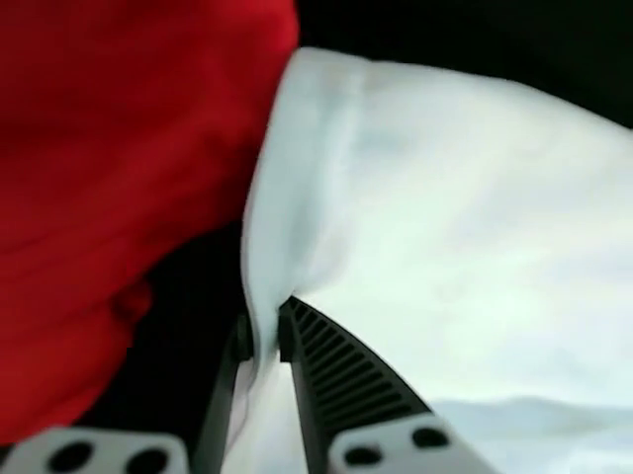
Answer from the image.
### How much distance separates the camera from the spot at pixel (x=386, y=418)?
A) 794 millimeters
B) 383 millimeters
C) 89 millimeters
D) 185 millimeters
C

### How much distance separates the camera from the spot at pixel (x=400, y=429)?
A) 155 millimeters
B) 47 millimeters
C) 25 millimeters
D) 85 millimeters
D

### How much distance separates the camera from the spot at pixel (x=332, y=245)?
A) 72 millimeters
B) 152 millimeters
B

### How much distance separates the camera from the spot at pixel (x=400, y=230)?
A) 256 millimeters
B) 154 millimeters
B

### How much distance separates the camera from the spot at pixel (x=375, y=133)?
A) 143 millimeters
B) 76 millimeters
A

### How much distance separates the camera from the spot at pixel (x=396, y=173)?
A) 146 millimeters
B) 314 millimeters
A

